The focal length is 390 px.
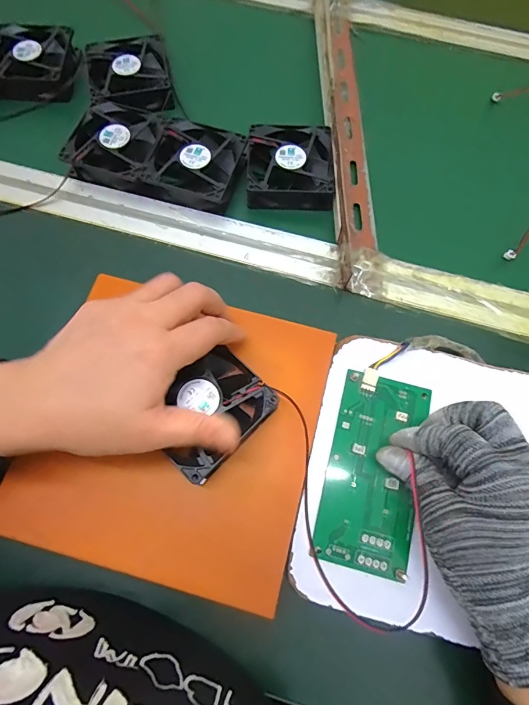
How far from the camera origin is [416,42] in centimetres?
45.5

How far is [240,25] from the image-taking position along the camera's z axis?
494 mm

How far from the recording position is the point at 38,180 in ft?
1.244

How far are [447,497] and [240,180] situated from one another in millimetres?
327

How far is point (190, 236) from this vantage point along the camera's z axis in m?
0.364

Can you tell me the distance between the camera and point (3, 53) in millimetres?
406

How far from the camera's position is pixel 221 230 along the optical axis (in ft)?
1.202

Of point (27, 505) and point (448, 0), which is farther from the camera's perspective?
point (448, 0)

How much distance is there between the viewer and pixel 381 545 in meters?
0.268

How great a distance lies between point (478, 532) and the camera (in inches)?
8.40

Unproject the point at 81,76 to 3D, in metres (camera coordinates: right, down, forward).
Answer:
(-0.190, -0.286, 0.409)

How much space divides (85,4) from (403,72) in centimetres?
82.8

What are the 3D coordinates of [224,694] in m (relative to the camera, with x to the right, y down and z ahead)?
(-0.022, 0.193, 0.223)

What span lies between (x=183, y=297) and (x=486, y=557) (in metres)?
0.225

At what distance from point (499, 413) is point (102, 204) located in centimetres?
37.2

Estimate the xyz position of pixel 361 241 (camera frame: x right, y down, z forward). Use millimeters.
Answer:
(89, -102, 363)

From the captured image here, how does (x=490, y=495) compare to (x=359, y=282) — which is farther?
(x=359, y=282)

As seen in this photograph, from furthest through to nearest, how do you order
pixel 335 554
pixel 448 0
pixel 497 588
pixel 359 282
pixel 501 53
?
pixel 448 0 > pixel 501 53 > pixel 359 282 > pixel 335 554 > pixel 497 588

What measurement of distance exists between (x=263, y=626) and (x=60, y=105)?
511 millimetres

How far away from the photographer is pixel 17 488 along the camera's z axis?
10.56 inches

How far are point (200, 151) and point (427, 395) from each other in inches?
11.57

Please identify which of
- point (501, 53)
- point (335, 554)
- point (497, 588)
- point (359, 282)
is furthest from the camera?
point (501, 53)

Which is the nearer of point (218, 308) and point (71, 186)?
point (218, 308)
